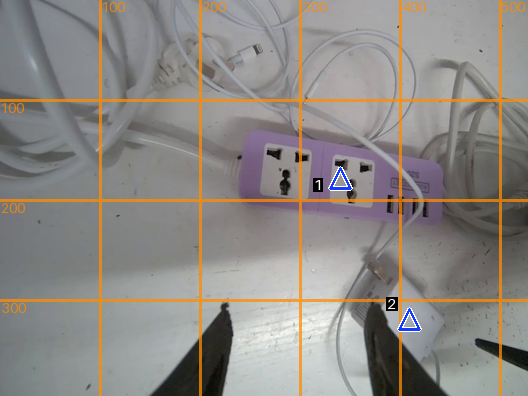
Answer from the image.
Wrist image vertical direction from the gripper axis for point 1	up
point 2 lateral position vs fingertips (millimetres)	right: 87
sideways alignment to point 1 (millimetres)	right: 34
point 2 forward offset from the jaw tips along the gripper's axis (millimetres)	48
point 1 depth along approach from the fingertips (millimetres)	89
